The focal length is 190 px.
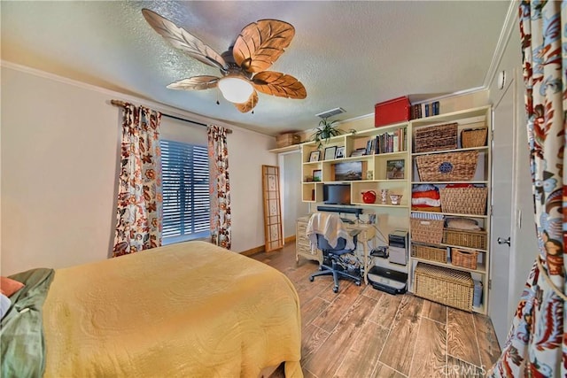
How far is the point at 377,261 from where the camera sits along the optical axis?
2.83 meters

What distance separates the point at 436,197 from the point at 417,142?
68cm

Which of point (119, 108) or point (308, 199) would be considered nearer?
point (119, 108)

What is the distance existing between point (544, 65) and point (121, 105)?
3.33 m

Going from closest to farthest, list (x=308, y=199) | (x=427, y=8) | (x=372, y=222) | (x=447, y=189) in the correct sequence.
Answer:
(x=427, y=8) → (x=447, y=189) → (x=372, y=222) → (x=308, y=199)

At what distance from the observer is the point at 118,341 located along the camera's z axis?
32.9 inches

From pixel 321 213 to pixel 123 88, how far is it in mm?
2801

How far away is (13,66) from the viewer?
1.77m

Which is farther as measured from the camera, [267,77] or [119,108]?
[119,108]

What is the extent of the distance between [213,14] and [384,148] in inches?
91.9

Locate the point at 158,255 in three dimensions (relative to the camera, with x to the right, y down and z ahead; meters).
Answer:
(-1.18, 0.63, 1.80)

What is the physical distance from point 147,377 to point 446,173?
2.87 meters

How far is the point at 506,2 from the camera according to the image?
115 cm

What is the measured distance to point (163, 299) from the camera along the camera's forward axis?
1134mm

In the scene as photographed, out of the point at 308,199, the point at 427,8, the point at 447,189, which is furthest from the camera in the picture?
the point at 308,199

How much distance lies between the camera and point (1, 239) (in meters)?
1.76

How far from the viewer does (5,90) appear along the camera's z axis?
1746mm

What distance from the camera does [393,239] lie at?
2.46 m

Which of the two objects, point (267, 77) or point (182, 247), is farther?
point (182, 247)

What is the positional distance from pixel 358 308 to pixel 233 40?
2.79 metres

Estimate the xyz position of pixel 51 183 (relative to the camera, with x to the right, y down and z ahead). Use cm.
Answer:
(-239, -5, 197)

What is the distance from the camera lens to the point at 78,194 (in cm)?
211

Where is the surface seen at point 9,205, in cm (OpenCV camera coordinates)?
(-256, 16, 179)
